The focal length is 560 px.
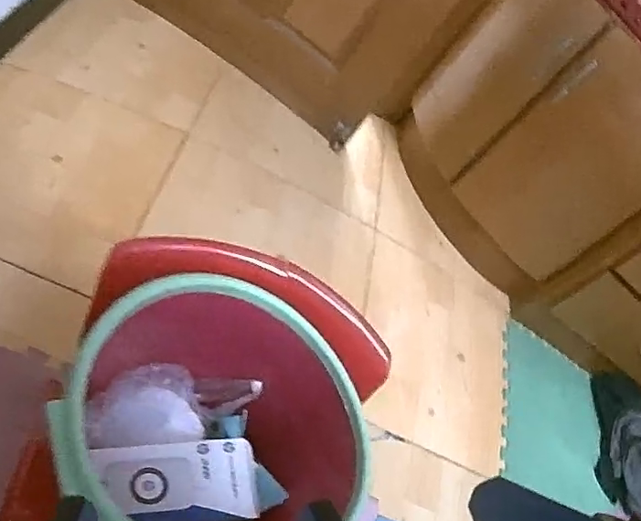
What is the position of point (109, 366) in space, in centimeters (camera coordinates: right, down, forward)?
(-18.0, 8.9, 45.0)

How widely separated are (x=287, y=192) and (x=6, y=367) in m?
0.742

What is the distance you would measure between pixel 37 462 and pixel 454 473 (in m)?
0.886

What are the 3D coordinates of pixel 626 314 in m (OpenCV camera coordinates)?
(0.841, 0.102, 1.360)

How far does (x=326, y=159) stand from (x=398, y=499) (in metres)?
0.837

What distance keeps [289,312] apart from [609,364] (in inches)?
55.20

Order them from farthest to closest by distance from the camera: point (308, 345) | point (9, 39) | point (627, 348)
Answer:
point (627, 348), point (9, 39), point (308, 345)

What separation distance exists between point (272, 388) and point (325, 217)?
817 mm

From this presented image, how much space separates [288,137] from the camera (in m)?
1.406

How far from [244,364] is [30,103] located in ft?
2.956

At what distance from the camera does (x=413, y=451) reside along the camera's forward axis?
3.564 ft

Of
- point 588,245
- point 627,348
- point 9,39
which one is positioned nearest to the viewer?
point 9,39

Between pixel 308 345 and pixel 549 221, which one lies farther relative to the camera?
pixel 549 221

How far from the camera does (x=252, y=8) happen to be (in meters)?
1.348

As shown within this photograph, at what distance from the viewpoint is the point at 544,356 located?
1500 mm

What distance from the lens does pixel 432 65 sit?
4.682 ft

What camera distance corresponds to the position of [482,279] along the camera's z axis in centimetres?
150.9

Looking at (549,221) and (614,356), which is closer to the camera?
(549,221)

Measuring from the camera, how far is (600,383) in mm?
1557

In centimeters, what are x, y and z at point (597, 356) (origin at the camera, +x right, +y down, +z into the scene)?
(83.7, 23.7, 151.2)

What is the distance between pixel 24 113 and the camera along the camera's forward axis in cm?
105.4

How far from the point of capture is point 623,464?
1.396m
